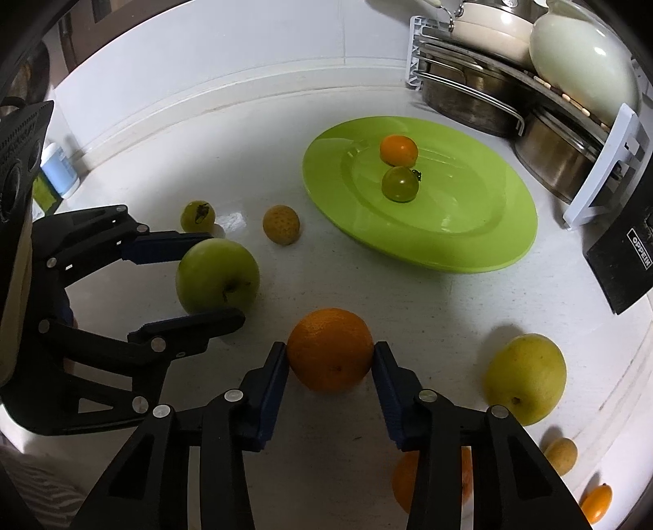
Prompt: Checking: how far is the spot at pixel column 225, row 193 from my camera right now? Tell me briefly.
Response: 8.3 inches, roughly.

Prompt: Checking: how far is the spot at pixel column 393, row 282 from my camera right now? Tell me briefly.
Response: 6.2 inches, roughly.

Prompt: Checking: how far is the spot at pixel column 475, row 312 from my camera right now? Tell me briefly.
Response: 5.7 inches, roughly.

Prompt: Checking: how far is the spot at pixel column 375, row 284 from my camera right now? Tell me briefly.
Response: 6.2 inches, roughly.

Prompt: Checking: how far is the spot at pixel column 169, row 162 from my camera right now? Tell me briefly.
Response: 10.2 inches, roughly.

